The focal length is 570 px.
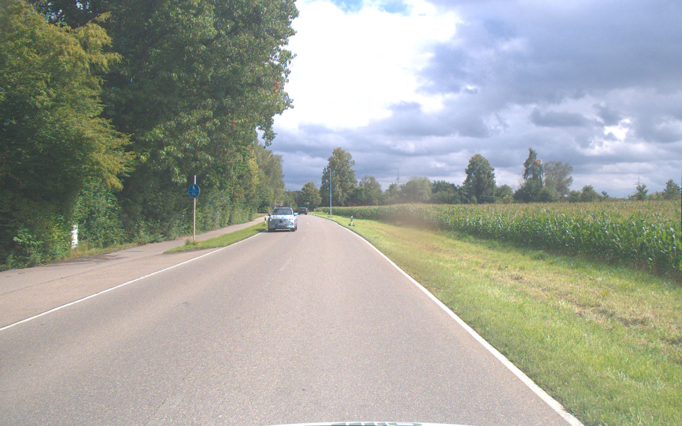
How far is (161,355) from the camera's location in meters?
6.12

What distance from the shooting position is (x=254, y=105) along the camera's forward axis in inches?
1422

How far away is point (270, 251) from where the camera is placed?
2094 cm

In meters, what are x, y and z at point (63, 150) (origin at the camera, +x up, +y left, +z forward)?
(1.76, 8.84, 17.93)

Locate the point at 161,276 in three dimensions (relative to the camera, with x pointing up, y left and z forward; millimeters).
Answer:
(-1528, 4429, 13755)

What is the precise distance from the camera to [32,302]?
10.3 metres

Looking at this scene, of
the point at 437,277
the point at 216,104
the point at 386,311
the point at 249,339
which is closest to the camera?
the point at 249,339

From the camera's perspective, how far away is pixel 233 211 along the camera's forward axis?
212ft

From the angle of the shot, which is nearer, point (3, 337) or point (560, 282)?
point (3, 337)

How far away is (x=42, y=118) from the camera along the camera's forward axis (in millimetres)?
18599

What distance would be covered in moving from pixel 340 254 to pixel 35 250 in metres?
10.1

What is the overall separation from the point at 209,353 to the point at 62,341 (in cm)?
209

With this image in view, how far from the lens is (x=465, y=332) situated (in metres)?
7.27

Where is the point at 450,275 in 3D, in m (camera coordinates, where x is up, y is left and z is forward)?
(-1.48, -2.44, 13.42)

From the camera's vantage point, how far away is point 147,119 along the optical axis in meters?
28.6

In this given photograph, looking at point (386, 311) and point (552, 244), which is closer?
point (386, 311)

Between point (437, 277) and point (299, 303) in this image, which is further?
point (437, 277)

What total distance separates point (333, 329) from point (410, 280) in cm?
536

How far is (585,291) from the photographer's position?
459 inches

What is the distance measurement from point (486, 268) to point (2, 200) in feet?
50.6

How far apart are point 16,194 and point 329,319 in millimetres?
15174

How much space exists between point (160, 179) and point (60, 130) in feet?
55.2

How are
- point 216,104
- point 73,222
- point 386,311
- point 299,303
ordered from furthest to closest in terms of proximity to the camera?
1. point 216,104
2. point 73,222
3. point 299,303
4. point 386,311
